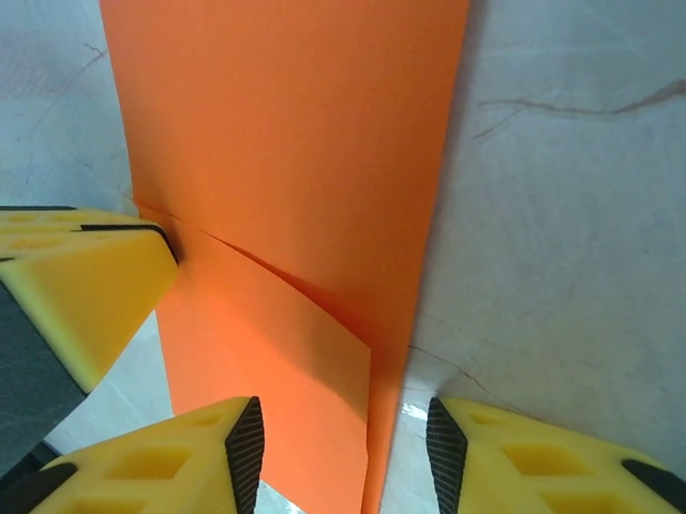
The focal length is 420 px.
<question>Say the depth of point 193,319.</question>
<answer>Estimated at 0.135 metres.</answer>
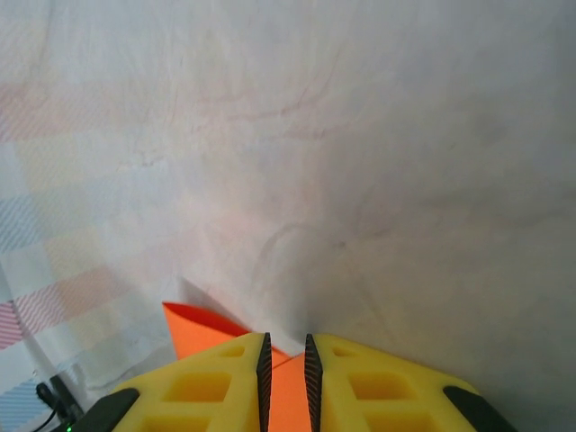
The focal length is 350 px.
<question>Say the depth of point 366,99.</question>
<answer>Estimated at 0.063 metres.</answer>
